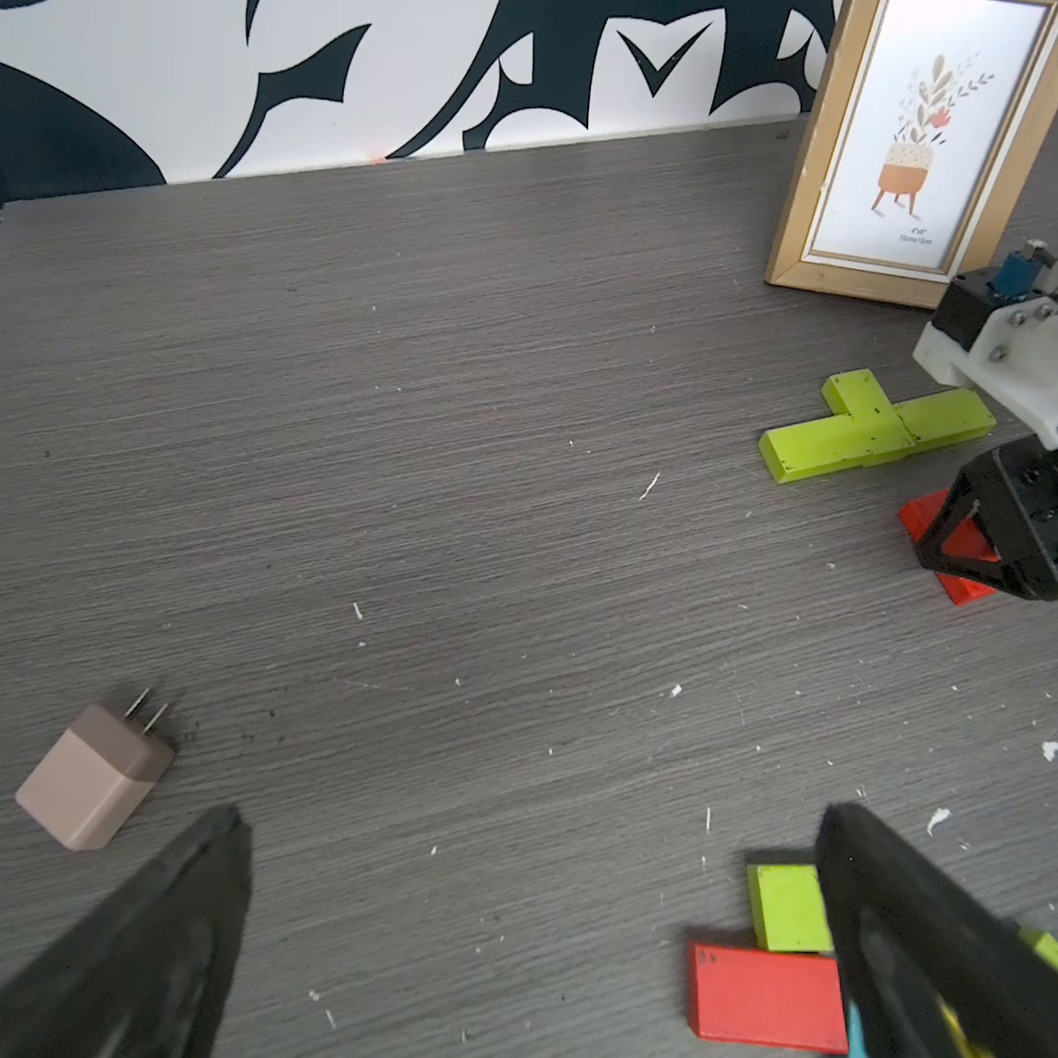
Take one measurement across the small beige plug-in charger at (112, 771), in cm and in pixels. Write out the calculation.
Actual size ≈ 4.6 cm
Opposite edges: (64, 732), (143, 796)
Size in the image = √((143 − 64)² + (796 − 732)²) = 102 px
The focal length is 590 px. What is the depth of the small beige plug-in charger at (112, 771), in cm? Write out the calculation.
Depth = focal length × actual size ÷ size in the image = 590 × 4.6 ÷ 102 = 26.6 cm
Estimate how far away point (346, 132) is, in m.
0.50
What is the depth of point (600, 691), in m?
0.31
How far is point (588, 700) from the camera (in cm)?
30.9
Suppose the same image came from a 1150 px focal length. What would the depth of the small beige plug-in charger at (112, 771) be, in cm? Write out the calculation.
Depth = focal length × actual size ÷ size in the image = 1150 × 4.6 ÷ 102 = 51.9 cm
